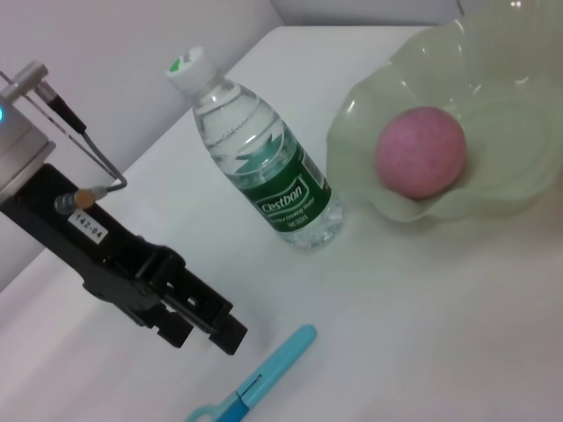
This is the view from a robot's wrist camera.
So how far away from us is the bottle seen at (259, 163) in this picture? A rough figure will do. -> 37 centimetres
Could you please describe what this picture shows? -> The picture shows a black gripper above a white surface, with a clear water bottle bearing a green label, a pale green bowl with a wavy rim containing a round pink object, and a slender blue object near the bottom edge.
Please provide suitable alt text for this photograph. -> A robotic gripper extends over a white surface holding a water bottle, a pale green bowl and a blue object.
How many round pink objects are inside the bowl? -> One round pink object
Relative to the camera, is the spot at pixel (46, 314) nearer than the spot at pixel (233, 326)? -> no
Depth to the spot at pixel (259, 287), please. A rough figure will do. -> 44 centimetres
